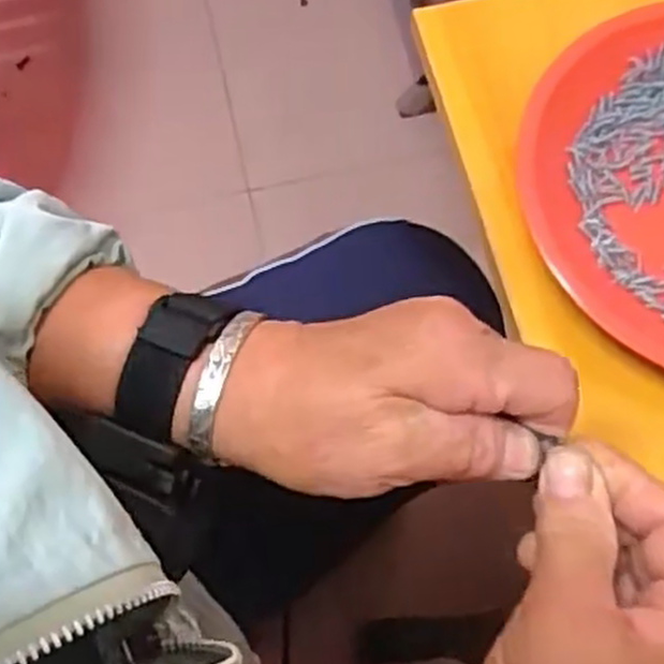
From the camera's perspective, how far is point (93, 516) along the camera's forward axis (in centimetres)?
20.5

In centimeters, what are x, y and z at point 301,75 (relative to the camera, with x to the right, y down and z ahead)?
(-4.7, -38.6, 125.1)

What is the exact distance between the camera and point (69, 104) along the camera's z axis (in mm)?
1059

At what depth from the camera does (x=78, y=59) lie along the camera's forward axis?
106.6 centimetres

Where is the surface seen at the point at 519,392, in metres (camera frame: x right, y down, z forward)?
(0.059, 0.018, 0.273)

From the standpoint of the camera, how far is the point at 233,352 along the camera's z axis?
28.8 cm

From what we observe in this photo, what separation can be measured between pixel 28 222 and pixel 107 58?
2.831 ft

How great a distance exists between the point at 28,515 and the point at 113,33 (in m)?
1.004

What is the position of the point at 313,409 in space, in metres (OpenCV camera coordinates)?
(-0.006, 0.023, 0.265)

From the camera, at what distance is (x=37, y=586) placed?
19.0cm

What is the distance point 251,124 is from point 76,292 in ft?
3.465

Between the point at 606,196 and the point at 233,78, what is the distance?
0.964 meters

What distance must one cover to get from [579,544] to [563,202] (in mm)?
191

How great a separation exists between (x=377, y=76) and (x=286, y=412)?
3.366 ft

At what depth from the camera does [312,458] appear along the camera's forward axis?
0.268m

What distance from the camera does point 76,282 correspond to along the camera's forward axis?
300mm

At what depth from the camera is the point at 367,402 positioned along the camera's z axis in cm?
25.8

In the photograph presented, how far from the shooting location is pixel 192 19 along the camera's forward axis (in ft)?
3.526
